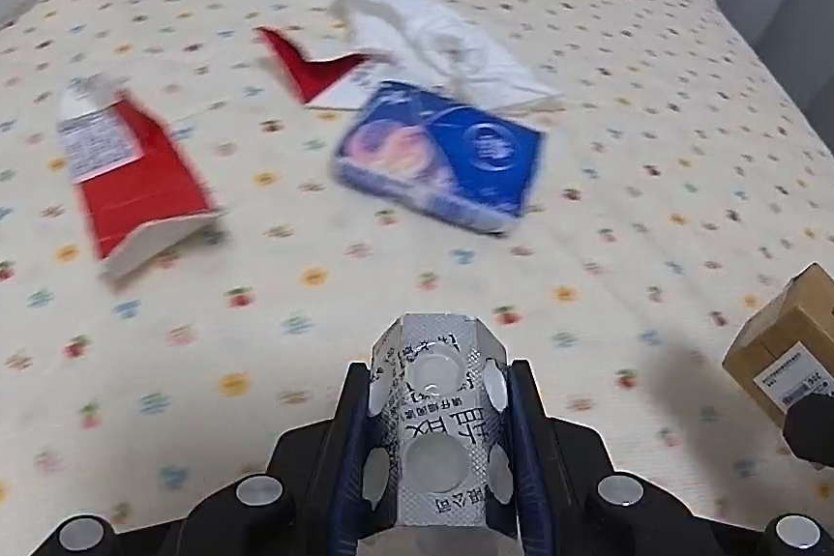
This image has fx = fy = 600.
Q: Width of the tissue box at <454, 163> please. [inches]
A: 2.8
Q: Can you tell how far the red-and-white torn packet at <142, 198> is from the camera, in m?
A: 0.201
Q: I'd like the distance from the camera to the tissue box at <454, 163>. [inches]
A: 8.7
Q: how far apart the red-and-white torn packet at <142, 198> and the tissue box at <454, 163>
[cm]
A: 11.7
